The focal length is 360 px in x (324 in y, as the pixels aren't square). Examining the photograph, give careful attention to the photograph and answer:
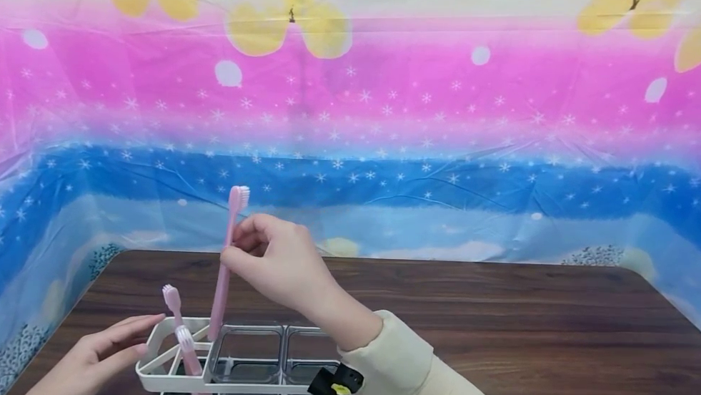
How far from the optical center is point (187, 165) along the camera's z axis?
57.3 centimetres

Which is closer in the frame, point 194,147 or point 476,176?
point 194,147

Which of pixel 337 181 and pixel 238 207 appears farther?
pixel 337 181

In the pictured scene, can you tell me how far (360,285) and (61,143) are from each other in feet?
1.775

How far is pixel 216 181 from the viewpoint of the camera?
0.593m

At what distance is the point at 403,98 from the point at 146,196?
46.6 centimetres

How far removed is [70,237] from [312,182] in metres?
0.422

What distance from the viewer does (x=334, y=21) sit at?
49.1cm

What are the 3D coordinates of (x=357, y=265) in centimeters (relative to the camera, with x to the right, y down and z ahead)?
(1.2, 14.2, 66.8)

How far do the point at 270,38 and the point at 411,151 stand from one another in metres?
0.286

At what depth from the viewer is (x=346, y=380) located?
0.289 metres

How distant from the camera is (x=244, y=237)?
0.335 m

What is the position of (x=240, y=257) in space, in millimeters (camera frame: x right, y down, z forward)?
(-92, 56, 293)

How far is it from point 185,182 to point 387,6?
0.427m

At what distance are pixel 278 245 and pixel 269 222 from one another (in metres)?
0.026

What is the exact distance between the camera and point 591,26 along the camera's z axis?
0.542m

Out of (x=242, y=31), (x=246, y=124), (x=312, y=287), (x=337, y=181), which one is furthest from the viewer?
(x=337, y=181)

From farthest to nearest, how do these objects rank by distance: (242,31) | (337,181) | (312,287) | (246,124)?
1. (337,181)
2. (246,124)
3. (242,31)
4. (312,287)

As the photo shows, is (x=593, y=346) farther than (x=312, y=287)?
Yes

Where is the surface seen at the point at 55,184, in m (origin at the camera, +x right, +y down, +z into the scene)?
(-0.462, -0.022, 0.524)

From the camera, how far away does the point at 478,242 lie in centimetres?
69.7

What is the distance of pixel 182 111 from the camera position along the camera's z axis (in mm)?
526

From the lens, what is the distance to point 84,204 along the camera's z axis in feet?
1.923
